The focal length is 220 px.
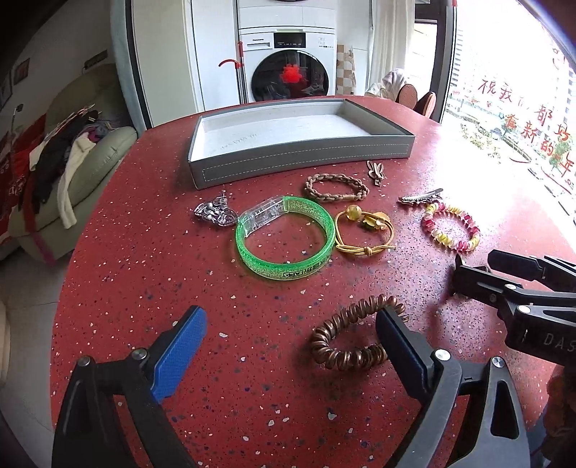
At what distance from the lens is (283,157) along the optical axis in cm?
22.6

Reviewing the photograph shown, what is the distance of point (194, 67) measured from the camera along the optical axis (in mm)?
774

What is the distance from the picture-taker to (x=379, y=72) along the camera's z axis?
3.275 ft

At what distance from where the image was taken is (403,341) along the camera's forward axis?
8.0cm

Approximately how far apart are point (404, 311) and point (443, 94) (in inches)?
56.61

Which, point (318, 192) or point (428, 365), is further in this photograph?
point (318, 192)

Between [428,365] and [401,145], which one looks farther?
[401,145]

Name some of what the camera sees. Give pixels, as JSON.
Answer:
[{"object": "brown coil hair tie", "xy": [355, 333]}]

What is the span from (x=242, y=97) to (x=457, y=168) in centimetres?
111.7

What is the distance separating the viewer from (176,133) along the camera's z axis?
38.6 cm

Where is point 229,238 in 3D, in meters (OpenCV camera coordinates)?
(-0.050, -0.007, 0.178)

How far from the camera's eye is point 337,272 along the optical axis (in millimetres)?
153

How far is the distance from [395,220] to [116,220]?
0.309m

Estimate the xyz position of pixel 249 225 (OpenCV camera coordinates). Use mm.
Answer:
(-33, -17, 173)

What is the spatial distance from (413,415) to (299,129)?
38.0 cm

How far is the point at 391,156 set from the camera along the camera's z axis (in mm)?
265

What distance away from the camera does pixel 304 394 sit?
0.101 metres

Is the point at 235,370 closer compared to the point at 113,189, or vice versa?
the point at 235,370
